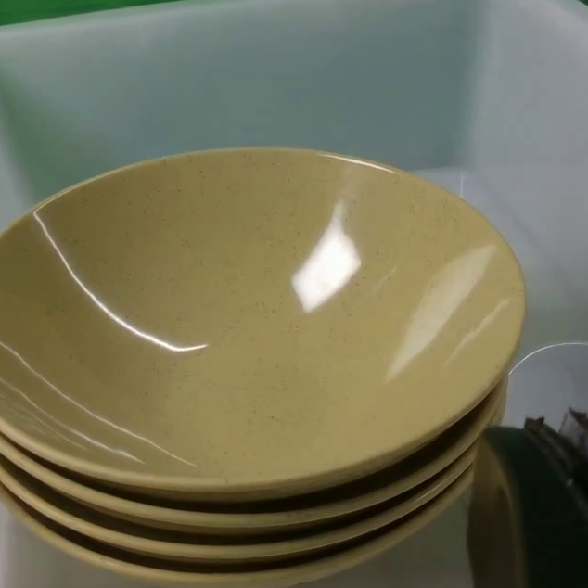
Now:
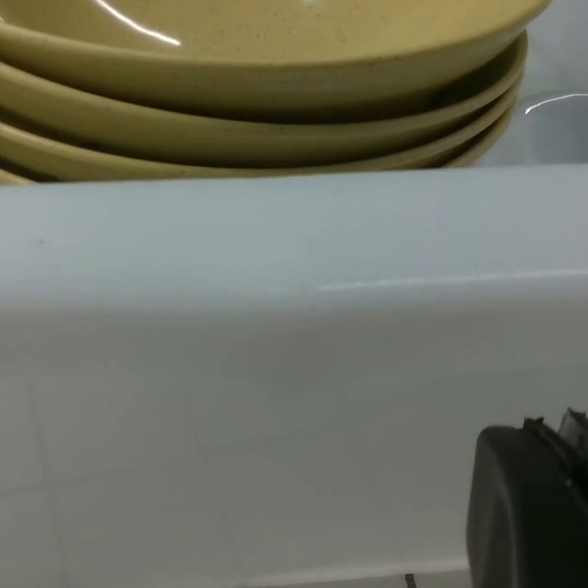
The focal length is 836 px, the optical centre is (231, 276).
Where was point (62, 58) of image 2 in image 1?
[130, 513]
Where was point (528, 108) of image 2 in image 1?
[524, 369]
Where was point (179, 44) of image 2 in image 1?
[209, 348]
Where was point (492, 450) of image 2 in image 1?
on the gripper
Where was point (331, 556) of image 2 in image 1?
out of view
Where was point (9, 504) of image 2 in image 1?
out of view
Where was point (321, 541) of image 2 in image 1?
out of view
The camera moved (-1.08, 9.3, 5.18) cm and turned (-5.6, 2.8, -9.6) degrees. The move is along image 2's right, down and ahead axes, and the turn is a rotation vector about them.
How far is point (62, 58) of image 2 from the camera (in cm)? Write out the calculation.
Match in image 1: (130, 513)
Lens distortion: small
Without the rotation = (130, 513) rotated by (5.6, -2.8, 9.6) degrees = (60, 406)
Disparity in y = 406 − 58 = 348 px
Pixels from centre = 406 − 276 = 130 px
Depth = (focal length × move down − pixels from centre × move ahead) ÷ disparity = (836 × 9.3 − 130 × 5.18) ÷ 348 = (7774.8 − 673.4) ÷ 348 = 7101.4 ÷ 348 = 20.4 cm
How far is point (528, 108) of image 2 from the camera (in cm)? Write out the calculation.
Match in image 1: (524, 369)
Lens distortion: small
Without the rotation = (524, 369) rotated by (5.6, -2.8, 9.6) degrees = (464, 329)
Disparity in y = 329 − 108 = 221 px
Pixels from centre = 329 − 276 = 53 px
Depth = (focal length × move down − pixels from centre × move ahead) ÷ disparity = (836 × 9.3 − 53 × 5.18) ÷ 221 = (7774.8 − 274.54) ÷ 221 = 7500.26 ÷ 221 = 33.9 cm
